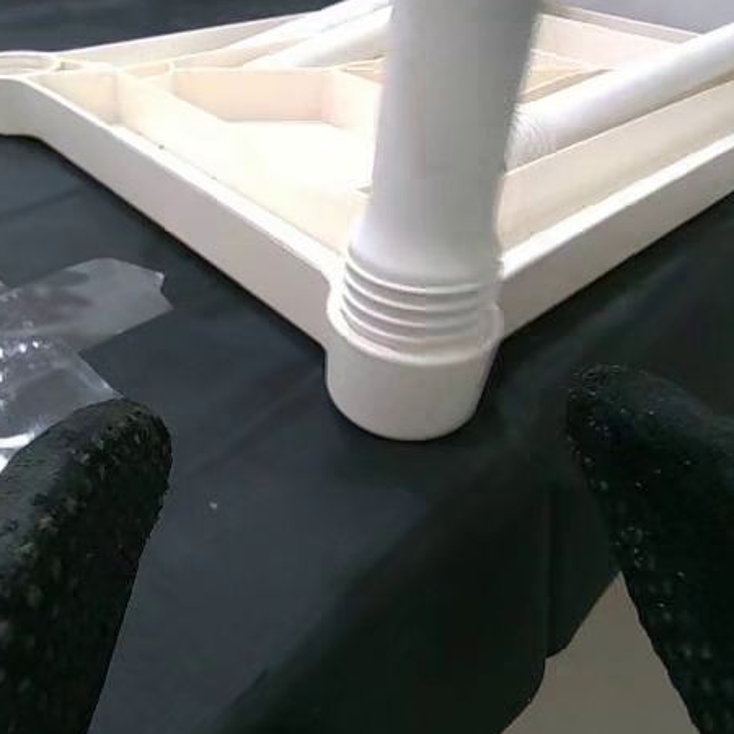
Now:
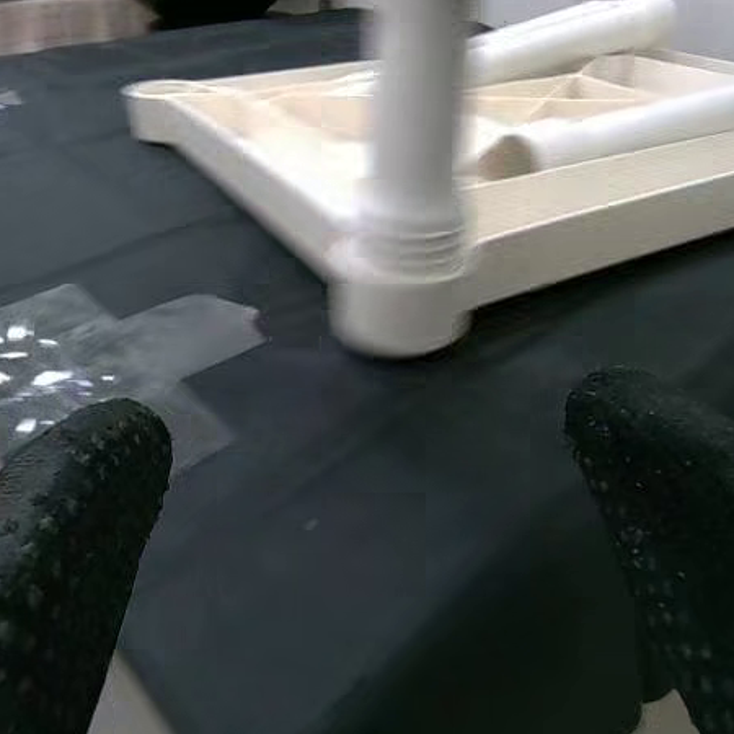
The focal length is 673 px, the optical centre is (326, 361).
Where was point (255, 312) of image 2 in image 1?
[161, 277]
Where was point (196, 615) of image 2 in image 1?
hidden
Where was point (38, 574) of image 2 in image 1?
on the gripper
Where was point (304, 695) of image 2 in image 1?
[201, 694]
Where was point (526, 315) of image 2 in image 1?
hidden
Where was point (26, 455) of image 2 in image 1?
on the gripper
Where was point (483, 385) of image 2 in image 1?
hidden
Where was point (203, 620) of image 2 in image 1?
hidden
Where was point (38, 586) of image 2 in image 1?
on the gripper
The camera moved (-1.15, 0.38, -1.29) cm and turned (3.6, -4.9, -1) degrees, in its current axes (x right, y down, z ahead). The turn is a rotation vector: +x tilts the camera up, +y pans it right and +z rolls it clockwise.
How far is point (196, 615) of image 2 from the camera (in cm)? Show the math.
In image 1: hidden, so can't triangulate
Depth by eye ≈ 17.7 cm
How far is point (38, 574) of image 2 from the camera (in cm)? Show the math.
In image 1: it moves with the camera, so can't triangulate
Depth by eye ≈ 6.2 cm
